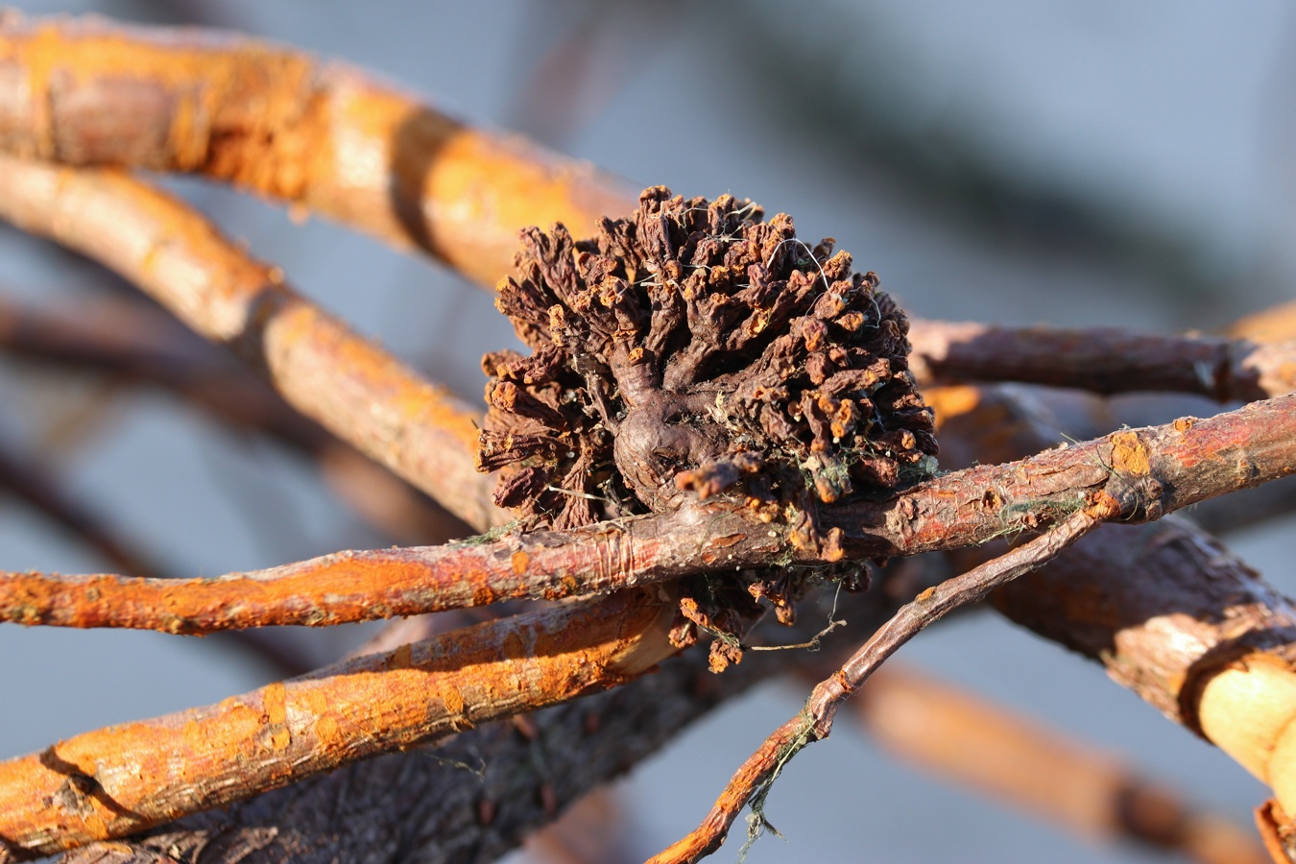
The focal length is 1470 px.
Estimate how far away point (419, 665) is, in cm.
16.8
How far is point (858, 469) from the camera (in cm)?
16.0
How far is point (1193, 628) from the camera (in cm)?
19.5
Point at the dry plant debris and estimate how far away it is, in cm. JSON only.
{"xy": [700, 385], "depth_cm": 16.4}
